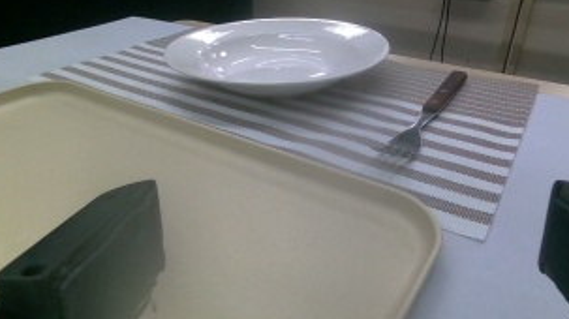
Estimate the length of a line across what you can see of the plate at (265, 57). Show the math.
Real size: about 19.4 cm
Endpoints: (166, 57), (384, 57)
Size in pixels = 384 - 166 = 218 px
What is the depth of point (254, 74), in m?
0.403
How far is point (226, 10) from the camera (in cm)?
131.4
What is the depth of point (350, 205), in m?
0.230
